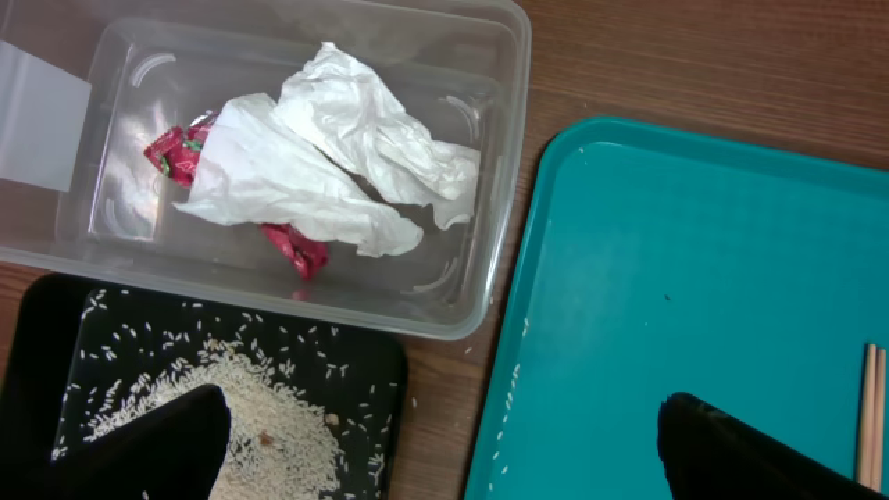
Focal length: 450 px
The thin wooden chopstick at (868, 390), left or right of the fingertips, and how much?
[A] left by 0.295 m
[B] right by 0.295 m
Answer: B
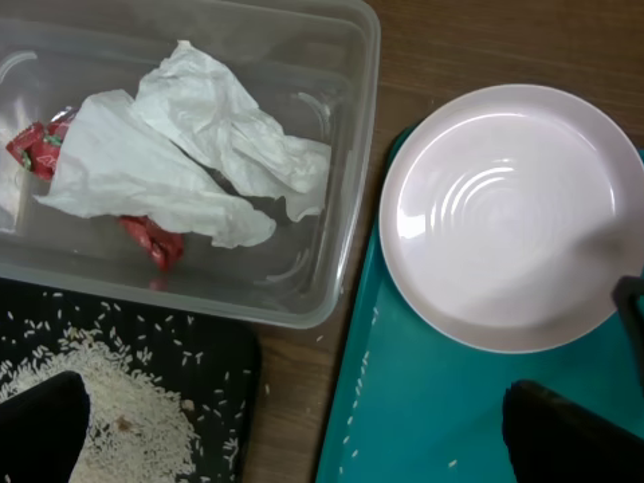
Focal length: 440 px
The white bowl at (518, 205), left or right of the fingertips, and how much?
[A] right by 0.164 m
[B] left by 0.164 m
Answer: A
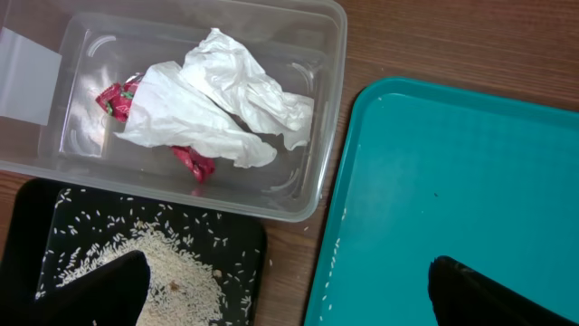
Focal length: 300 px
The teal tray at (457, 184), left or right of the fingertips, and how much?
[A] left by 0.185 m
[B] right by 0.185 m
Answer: B
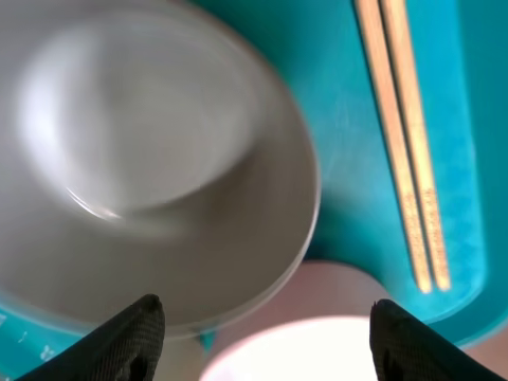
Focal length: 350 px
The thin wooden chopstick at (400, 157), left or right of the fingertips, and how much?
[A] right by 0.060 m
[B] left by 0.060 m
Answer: A
